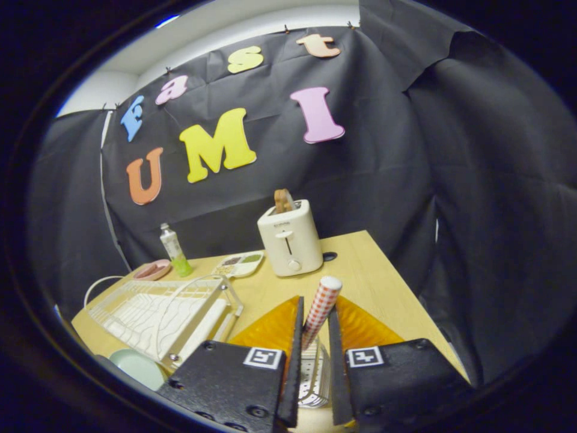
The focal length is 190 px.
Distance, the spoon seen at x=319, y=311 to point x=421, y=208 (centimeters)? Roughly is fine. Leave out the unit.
76
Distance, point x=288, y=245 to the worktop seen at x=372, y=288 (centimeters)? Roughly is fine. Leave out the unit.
20
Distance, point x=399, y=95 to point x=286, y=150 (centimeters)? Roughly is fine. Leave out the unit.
58
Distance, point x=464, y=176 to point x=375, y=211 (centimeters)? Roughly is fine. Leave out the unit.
39
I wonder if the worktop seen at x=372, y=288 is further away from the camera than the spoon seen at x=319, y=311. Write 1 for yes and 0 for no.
1
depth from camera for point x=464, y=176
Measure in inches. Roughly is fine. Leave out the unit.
16
